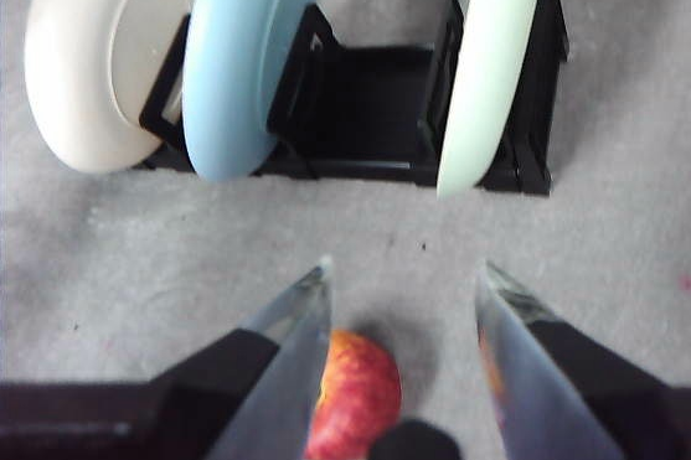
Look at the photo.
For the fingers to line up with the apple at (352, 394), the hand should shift 2.7 cm to the left.
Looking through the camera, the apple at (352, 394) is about 29.0 cm away.
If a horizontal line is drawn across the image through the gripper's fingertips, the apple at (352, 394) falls below it.
